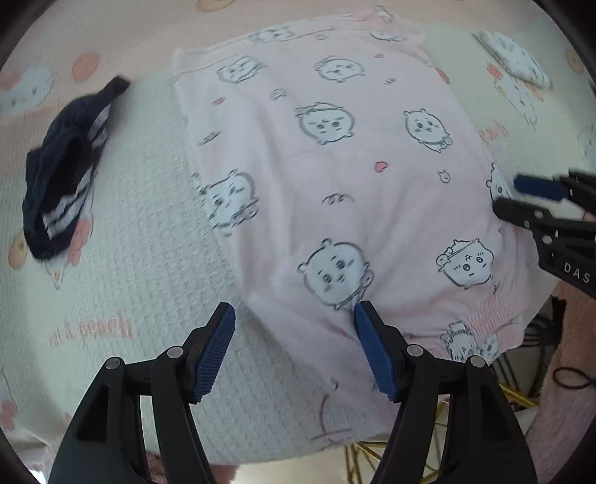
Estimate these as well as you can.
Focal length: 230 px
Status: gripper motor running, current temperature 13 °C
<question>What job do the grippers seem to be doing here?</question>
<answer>They seem to be handling or folding a piece of clothing laid out on a soft printed surface.</answer>
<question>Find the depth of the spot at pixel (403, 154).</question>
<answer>5.7 in</answer>
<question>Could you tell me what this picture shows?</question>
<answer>Black grippers with blue pads reach over a pink garment with cartoon faces, spread on a pale printed cloth with a dark striped piece of fabric and a small folded white cloth nearby.</answer>
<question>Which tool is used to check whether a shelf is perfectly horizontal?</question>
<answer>A spirit level</answer>
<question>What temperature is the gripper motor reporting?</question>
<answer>13 °C</answer>
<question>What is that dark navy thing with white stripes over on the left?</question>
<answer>It is a crumpled piece of dark navy fabric with white stripes, perhaps a small item of clothing.</answer>
